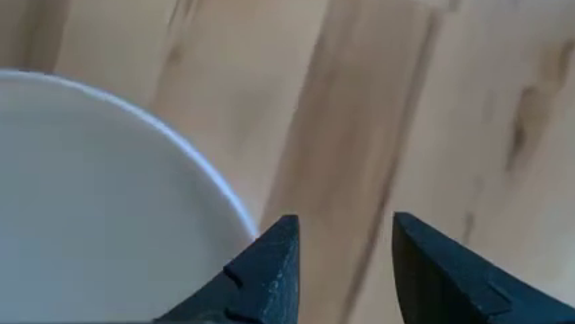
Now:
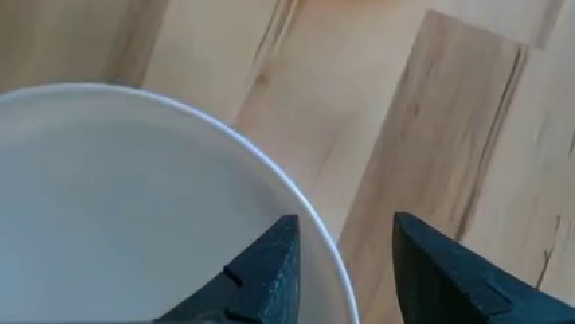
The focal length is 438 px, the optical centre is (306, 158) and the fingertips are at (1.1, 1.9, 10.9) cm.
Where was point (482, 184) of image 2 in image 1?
[403, 152]
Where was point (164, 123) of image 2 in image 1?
[76, 106]
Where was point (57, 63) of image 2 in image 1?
out of view
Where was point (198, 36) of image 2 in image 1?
[106, 15]
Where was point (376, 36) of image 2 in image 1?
[287, 7]
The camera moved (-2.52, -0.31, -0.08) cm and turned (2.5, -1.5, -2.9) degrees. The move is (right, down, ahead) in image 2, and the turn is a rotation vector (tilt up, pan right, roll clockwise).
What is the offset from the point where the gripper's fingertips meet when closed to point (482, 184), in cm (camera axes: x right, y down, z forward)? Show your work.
Same point in image 1: (403, 152)
Lens distortion: small
Corrected for the turn = (403, 152) rotated by (-2.5, 1.5, 2.9) degrees = (415, 176)
Parallax in x = 415 − 482 = -67 px
Pixels from centre = 415 − 306 = 109 px
Depth = (focal length × move right − pixels from centre × move ahead) / parallax = (438 × (-2.52) − 109 × (-0.08)) / (-67) = (-1103.76 − (-8.72)) / (-67) = -1095.04 / (-67) = 16.3 cm
Right of the camera = (x − centre x) × depth / focal length = (482 − 306) × 16.3 / 438 = 6.5 cm
Down from the camera = (y − centre y) × depth / focal length = (184 − 158) × 16.3 / 438 = 1.0 cm
From the fingertips = (right, down, depth) − fingertips = (6.5, 1.0, 16.3) − (1.1, 1.9, 10.9) = (5.4, -0.9, 5.4) cm
Between the fingers? no
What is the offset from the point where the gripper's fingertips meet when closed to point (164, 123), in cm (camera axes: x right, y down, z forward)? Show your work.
Same point in image 1: (76, 106)
Lens distortion: small
Corrected for the turn = (76, 106) rotated by (-2.5, 1.5, 2.9) degrees = (94, 115)
Parallax in x = 94 − 164 = -70 px
Pixels from centre = 94 − 306 = -212 px
Depth = (focal length × move right − pixels from centre × move ahead) / parallax = (438 × (-2.52) − (-212) × (-0.08)) / (-70) = (-1103.76 − 16.96) / (-70) = -1120.72 / (-70) = 16.0 cm
Right of the camera = (x − centre x) × depth / focal length = (164 − 306) × 16.0 / 438 = -5.2 cm
Down from the camera = (y − centre y) × depth / focal length = (123 − 158) × 16.0 / 438 = -1.3 cm
From the fingertips = (right, down, depth) − fingertips = (-5.2, -1.3, 16.0) − (1.1, 1.9, 10.9) = (-6.3, -3.2, 5.1) cm
Between the fingers? no
